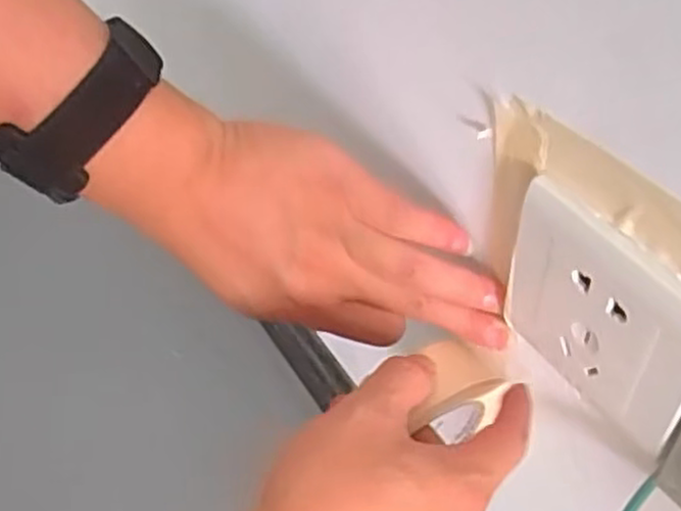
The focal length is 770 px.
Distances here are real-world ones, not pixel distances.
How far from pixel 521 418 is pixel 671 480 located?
63 mm

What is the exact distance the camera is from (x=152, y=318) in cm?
104.7

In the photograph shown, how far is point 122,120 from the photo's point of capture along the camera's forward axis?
0.279 m

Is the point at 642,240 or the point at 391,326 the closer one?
the point at 642,240

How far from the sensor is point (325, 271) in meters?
0.321

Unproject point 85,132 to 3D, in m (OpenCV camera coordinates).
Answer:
(-0.090, -0.044, 0.275)

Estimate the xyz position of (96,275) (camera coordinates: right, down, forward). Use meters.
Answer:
(-0.324, 0.027, 1.034)

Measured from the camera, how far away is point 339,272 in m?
0.321

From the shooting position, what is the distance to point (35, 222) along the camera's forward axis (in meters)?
1.012

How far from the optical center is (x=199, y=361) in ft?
3.460

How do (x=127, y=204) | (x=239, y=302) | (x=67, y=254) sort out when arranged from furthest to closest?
1. (x=67, y=254)
2. (x=239, y=302)
3. (x=127, y=204)

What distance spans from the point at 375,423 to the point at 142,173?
0.418 feet

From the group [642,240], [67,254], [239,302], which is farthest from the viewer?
[67,254]

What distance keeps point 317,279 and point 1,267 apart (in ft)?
2.654

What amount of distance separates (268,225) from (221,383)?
776mm

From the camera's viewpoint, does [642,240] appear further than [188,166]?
No

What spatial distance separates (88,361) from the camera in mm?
1047

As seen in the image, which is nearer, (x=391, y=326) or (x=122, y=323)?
(x=391, y=326)

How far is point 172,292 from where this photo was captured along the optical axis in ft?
3.422

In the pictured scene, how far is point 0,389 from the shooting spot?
1015 millimetres

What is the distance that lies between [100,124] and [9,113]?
29mm

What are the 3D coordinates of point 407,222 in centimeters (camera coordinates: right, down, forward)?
(2.8, -1.4, 31.9)
